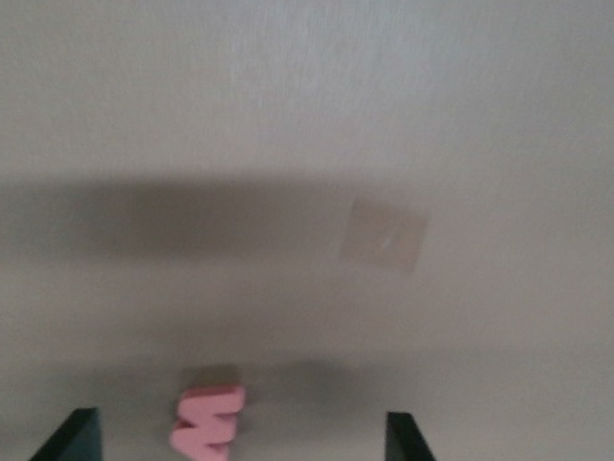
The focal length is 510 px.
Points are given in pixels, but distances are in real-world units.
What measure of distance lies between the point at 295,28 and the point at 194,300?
109 millimetres

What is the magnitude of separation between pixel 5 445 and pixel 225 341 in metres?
0.10

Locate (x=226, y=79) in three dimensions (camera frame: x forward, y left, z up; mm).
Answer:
(186, 29, 55)

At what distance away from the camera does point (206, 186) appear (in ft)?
0.63

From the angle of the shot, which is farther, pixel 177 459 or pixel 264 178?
pixel 177 459

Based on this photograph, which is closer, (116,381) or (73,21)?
(73,21)

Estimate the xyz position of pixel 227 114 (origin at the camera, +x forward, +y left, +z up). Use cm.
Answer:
(18.8, 2.9, 4.3)

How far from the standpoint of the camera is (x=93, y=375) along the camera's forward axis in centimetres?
20.4

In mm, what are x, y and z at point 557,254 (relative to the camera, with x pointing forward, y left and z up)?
(207, -99, -9)

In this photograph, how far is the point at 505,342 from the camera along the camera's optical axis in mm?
213

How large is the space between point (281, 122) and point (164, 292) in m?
0.08

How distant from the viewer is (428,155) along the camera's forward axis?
7.71 inches

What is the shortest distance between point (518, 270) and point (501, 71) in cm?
7.7

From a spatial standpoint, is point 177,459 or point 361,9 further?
point 177,459

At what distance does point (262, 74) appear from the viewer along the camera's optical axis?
0.611 feet

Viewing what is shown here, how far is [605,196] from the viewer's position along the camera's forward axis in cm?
20.4

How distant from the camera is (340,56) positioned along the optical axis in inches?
7.35

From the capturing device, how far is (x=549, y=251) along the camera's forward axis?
0.21 m

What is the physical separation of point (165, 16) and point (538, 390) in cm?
20.9

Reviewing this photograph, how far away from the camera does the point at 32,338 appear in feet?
0.65

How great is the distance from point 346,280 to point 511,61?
0.334ft
